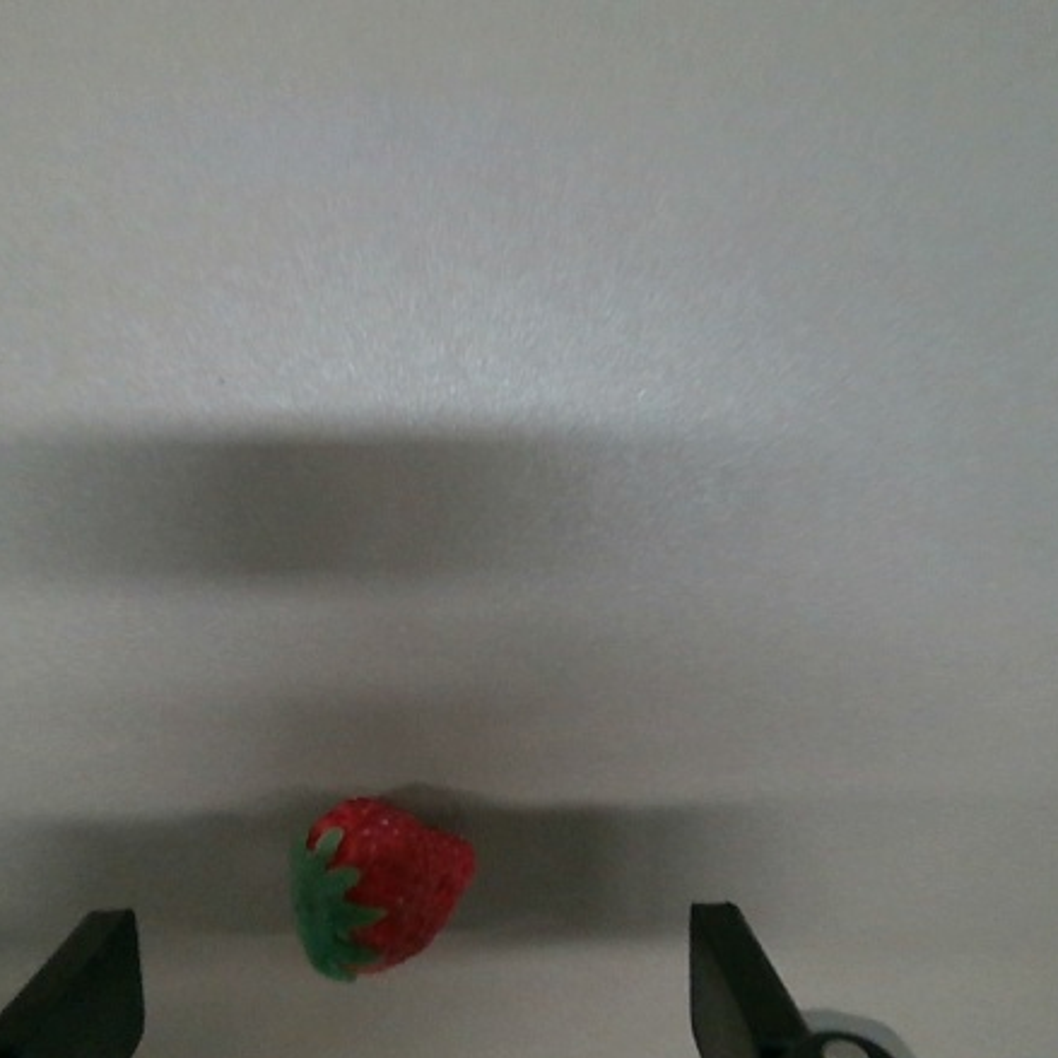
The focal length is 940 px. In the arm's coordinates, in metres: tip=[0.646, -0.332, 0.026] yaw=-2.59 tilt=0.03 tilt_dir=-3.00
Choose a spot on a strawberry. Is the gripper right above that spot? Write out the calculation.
Strawberry: at (379, 878)
Where the gripper would land: (418, 896)
Gap right in the image ≈ -0.007 m
Gap up in the image ≈ 0.004 m
Image right, in the arm's axes = (cos(yaw), sin(yaw)) = (cos(-2.59), sin(-2.59)) = (-0.852, -0.524)
Image up, in the arm's axes = (-sin(yaw), cos(yaw)) = (0.524, -0.852)
Move = gap right × image right + gap up × image up = -0.007 × (-0.852, -0.524) + 0.004 × (0.524, -0.852) = (0.008, 0.000) m
Target = tip + move = (0.646, -0.332) + (0.008, 0.000) = (0.654, -0.332) m
Length of the move = √(0.008² + 0.000²) = 0.008 m
Lined up (within 0.02 m)? 0.008 < 0.02, so yes
